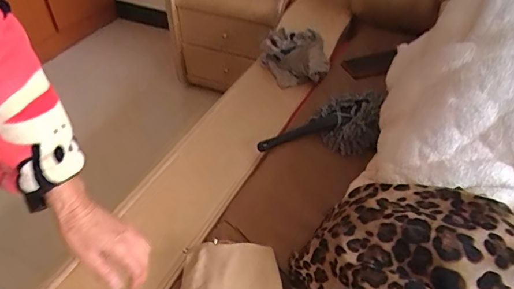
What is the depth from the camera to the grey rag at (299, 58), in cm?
111.1
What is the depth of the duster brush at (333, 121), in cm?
93.7
